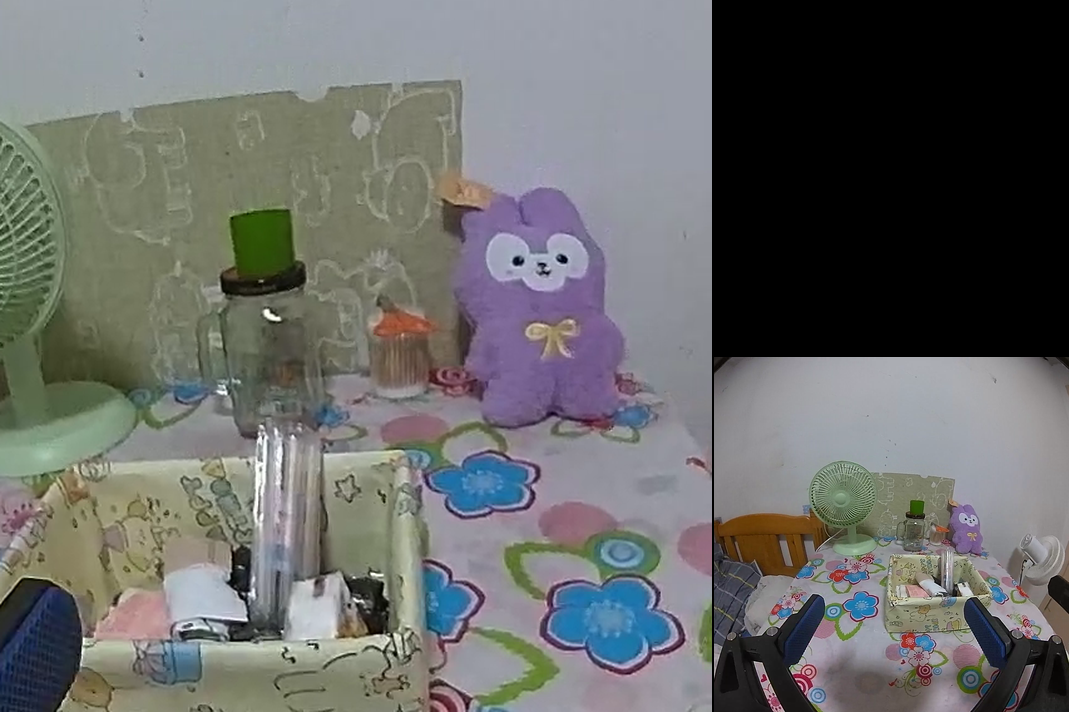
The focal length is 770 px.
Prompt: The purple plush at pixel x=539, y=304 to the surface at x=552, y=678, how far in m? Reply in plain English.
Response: It's about 0.347 metres.

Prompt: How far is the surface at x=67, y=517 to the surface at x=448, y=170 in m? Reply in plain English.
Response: Estimated: 0.485 metres.

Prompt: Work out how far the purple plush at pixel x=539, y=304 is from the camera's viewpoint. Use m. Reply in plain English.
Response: Looks like 0.637 metres.

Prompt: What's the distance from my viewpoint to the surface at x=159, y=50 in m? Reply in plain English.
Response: Approximately 0.681 metres.

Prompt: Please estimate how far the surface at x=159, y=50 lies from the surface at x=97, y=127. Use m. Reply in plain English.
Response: Around 0.097 metres, point to point.

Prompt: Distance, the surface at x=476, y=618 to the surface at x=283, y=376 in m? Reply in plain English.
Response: It comes to 0.285 metres.

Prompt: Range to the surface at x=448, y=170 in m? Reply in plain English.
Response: That's 0.721 metres.

